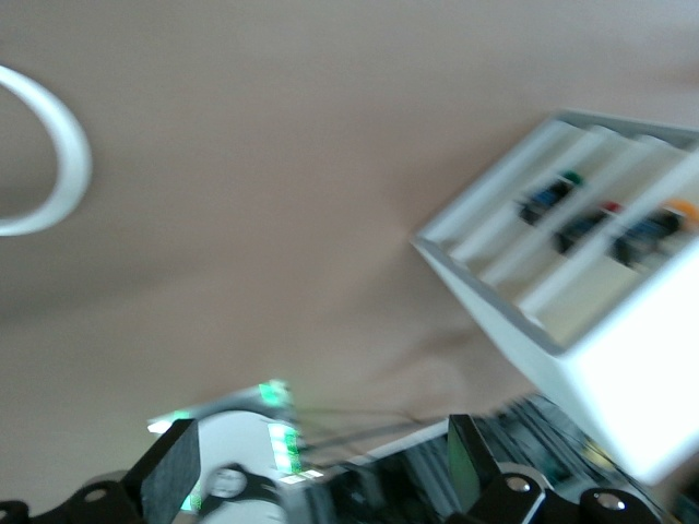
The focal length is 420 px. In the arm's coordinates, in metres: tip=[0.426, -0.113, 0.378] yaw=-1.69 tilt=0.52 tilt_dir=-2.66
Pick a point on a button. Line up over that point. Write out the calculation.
Button: pixel (679, 207)
Spot straight below the gripper: (239, 166)
Offset right in the image ≈ 0.403 m
Offset up in the image ≈ -0.021 m
Image right, in the arm's axes = (cos(yaw), sin(yaw)) = (cos(-1.69), sin(-1.69)) = (-0.119, -0.993)
Image up, in the arm's axes = (-sin(yaw), cos(yaw)) = (0.993, -0.119)
Move = offset right × image right + offset up × image up = 0.403 × (-0.119, -0.993) + (-0.021) × (0.993, -0.119) = (-0.069, -0.398) m
Target = tip + move = (0.426, -0.113) + (-0.069, -0.398) = (0.357, -0.511) m
Length of the move = √((-0.069)² + (-0.398)²) = 0.404 m
Lined up to begin with (within 0.02 m)? 0.404 ≥ 0.02, so no
